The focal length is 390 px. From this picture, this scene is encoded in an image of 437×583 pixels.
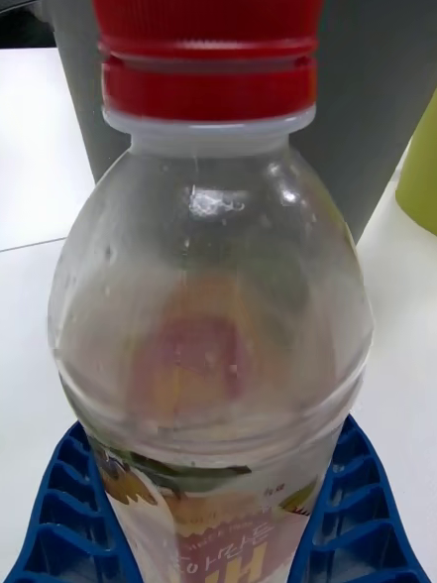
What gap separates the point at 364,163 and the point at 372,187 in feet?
0.081

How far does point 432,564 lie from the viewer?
0.586 ft

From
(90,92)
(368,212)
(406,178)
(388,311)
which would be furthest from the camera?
(406,178)

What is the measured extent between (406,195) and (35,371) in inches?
14.58

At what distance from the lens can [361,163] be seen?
164 mm

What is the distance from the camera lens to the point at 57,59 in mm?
678

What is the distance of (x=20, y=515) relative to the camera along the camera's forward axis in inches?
7.22

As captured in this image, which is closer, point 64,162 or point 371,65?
point 371,65

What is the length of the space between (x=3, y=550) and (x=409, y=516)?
192 mm

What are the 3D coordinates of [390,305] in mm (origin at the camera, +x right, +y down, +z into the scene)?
(133, 11, 299)

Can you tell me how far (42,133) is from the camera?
1.534 feet

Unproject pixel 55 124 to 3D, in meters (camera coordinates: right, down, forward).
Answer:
(-0.205, -0.211, 0.486)

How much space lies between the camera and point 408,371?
0.255 m

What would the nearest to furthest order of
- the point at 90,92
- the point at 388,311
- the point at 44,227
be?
the point at 90,92
the point at 388,311
the point at 44,227

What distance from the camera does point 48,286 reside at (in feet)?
0.948

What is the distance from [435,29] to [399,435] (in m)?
0.198

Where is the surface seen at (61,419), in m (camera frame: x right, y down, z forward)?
(-0.087, 0.072, 0.217)

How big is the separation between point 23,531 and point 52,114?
493mm

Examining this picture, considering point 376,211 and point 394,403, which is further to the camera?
point 376,211

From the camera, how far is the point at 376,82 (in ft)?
0.442

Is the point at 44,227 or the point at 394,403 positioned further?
the point at 44,227

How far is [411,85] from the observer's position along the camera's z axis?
0.474 feet

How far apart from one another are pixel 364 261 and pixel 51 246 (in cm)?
26.5
